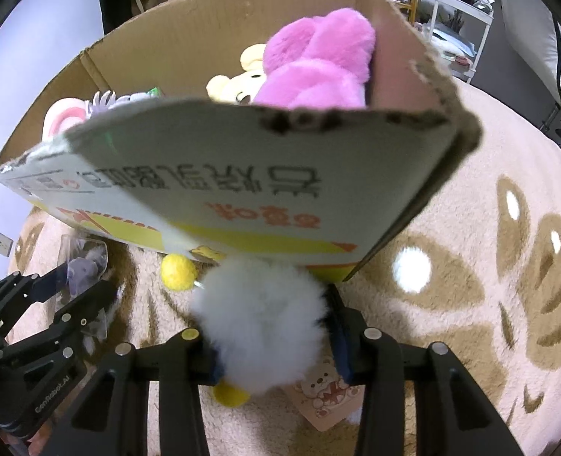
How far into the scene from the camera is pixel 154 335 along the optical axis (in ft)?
0.405

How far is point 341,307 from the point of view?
0.314ft

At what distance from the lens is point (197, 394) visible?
0.054m

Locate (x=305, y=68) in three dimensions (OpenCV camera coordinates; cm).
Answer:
(0.9, -5.6, 6.7)

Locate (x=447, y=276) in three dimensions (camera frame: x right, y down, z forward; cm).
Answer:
(10.4, 3.0, 11.5)

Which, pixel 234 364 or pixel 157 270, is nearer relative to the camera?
pixel 234 364

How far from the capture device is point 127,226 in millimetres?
78

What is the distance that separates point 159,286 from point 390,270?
0.478 feet

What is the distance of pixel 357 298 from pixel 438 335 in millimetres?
58

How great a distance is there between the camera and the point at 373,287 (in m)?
0.120

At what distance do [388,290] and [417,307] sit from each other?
22 mm

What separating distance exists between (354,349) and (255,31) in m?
0.187

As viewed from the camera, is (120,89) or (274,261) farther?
(120,89)

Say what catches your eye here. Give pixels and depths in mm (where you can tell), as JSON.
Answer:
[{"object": "fluffy white pom-pom plush", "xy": [261, 320], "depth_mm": 76}, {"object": "pink plush", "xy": [316, 60], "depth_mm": 68}, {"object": "cream-yellow plush", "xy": [241, 81], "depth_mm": 123}, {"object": "pink-and-white toy", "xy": [66, 118]}, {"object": "bear drawing", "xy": [325, 397], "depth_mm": 99}]

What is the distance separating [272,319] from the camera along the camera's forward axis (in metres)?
0.076

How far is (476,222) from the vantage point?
125mm

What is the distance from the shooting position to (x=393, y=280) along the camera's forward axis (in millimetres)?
120

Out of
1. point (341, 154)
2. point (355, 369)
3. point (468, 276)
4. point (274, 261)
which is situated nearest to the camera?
point (341, 154)
